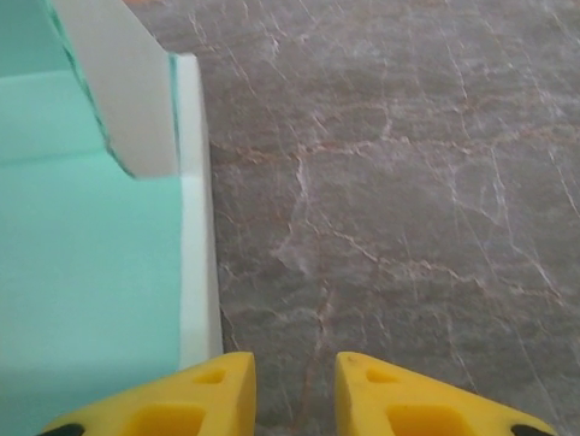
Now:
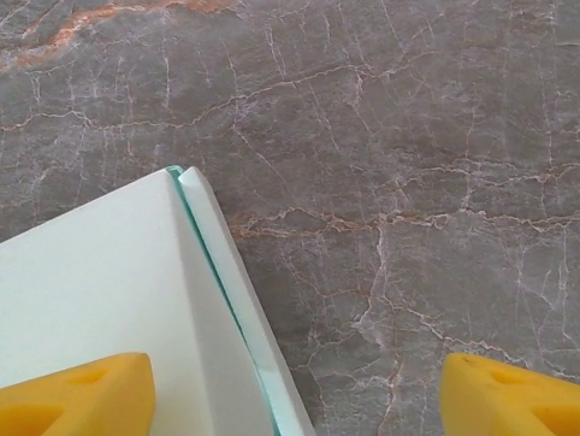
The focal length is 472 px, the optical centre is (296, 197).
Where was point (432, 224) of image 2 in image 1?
[355, 152]
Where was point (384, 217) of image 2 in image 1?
[303, 148]
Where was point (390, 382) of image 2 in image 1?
[319, 313]
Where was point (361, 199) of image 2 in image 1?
[279, 133]
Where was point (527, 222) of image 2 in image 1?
[452, 145]
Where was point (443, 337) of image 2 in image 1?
[378, 260]
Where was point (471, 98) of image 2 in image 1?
[381, 52]
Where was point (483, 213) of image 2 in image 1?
[406, 140]
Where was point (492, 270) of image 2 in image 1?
[423, 190]
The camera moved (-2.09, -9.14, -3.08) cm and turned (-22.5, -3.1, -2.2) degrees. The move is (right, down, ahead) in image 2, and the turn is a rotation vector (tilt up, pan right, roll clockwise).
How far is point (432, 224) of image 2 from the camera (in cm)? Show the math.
Match in image 1: (355, 152)
Lens distortion: small
Without the rotation = (355, 152) rotated by (22.5, 3.1, 2.2) degrees = (396, -51)
Disparity in y = -51 - 224 = -275 px
Pixels from centre = -51 - 197 = -248 px
Depth = (focal length * move down - pixels from centre * move ahead) / disparity = (472 * (-9.14) - (-248) * (-3.08)) / (-275) = (-4314.08 - 763.84) / (-275) = -5077.92 / (-275) = 18.5 cm
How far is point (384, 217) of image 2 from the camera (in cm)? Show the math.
Match in image 1: (303, 148)
Lens distortion: small
Without the rotation = (303, 148) rotated by (22.5, 3.1, 2.2) degrees = (338, -58)
Disparity in y = -58 - 217 = -275 px
Pixels from centre = -58 - 197 = -255 px
Depth = (focal length * move down - pixels from centre * move ahead) / disparity = (472 * (-9.14) - (-255) * (-3.08)) / (-275) = (-4314.08 - 785.4) / (-275) = -5099.48 / (-275) = 18.5 cm
